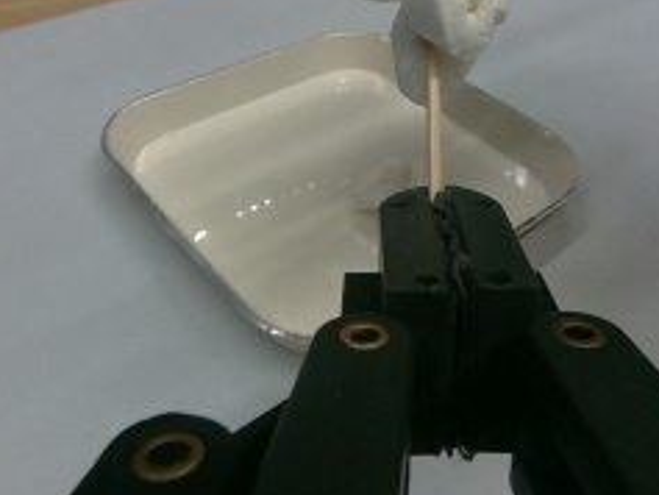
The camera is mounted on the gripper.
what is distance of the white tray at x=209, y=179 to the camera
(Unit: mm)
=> 250
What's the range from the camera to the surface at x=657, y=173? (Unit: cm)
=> 25.8
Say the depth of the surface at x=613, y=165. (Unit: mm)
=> 262
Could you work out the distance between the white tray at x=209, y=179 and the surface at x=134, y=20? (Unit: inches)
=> 5.9
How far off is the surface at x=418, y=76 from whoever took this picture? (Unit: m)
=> 0.158
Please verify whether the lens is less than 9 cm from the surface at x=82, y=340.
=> No
